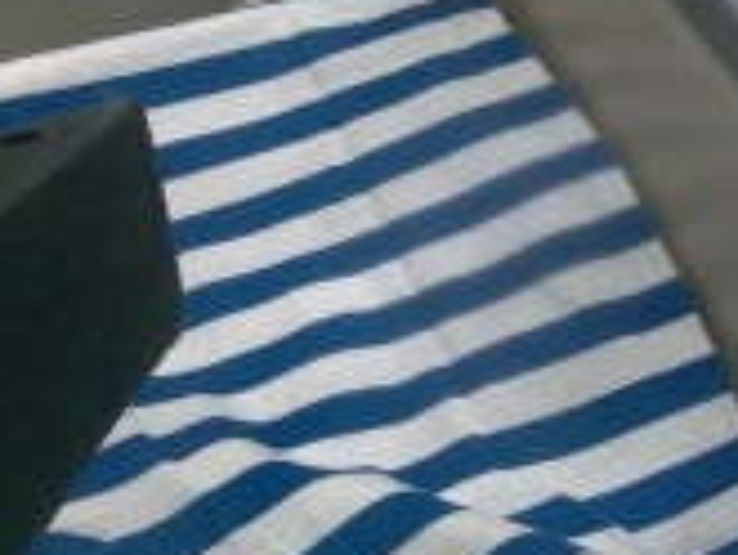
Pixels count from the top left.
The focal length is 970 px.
- Guess how far the cloth located at (377, 427) is from the lens. No need to be exact. Answer in a sentence.
- I'd estimate 20 centimetres.
- So how far away from us is the spot at pixel (561, 248) in this picture? No need to be exact. Tell me briefly.
- Depth: 21 centimetres.
- Does the gap between the lens and the spot at pixel (301, 320) exceed 50 centimetres? Write 1 for yes and 0 for no.
- 0
- How long would a straight line from the cloth located at (377, 427) to the spot at pixel (507, 149) be? No need to be exact. Answer in a sentence.
- It's about 7 centimetres.
- Based on this photo, what's the distance between the spot at pixel (471, 114) and the spot at pixel (190, 185)? No need to be exact. Tell me briefly.
- Around 7 centimetres.
- When you look at this photo, can you tell me which of the two, the spot at pixel (351, 445) or the spot at pixel (471, 114), is positioned farther away from the camera that took it? Answer in a sentence.
- The spot at pixel (471, 114) is further.
